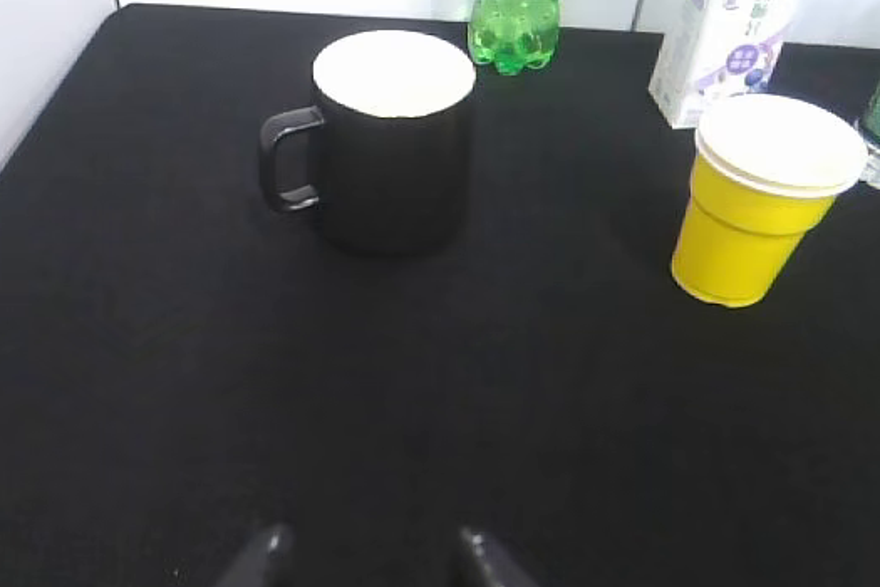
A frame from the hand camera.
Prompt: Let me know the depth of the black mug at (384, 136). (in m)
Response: 0.385 meters

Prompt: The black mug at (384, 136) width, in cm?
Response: 10.4 centimeters

